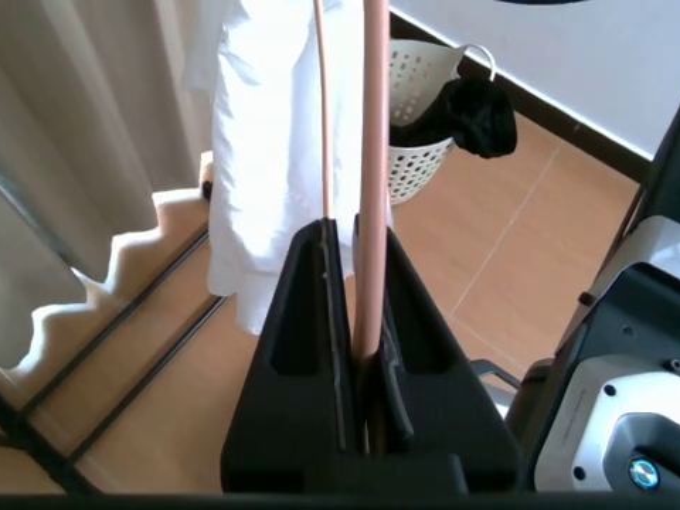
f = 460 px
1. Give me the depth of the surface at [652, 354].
~0.342 m
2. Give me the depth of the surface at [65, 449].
~0.997 m
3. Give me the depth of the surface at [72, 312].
~1.137 m
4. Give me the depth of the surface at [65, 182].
~0.908 m
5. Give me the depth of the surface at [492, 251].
~1.387 m
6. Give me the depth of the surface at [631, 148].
~1.518 m
